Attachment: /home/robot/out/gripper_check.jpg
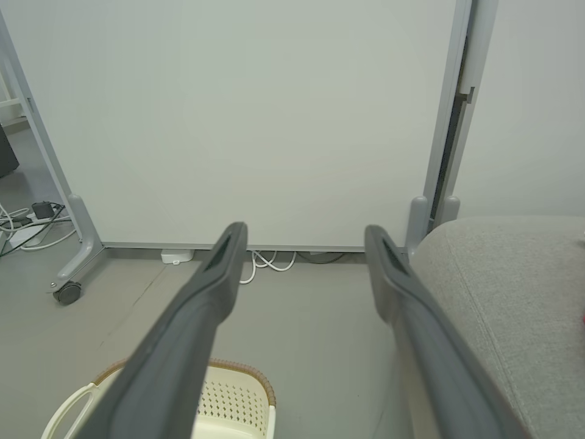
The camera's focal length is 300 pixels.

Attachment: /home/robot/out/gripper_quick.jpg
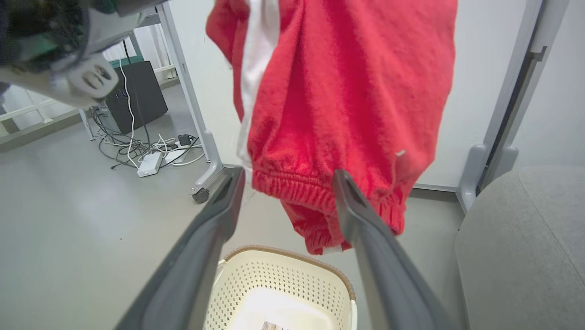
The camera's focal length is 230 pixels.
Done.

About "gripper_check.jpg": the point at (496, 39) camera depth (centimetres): 54.6
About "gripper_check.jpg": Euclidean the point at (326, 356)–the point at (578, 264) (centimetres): 48.8
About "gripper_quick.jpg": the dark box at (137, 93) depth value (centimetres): 180.2
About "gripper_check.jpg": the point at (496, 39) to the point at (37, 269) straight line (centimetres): 138.7
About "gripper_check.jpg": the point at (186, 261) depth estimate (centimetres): 95.6
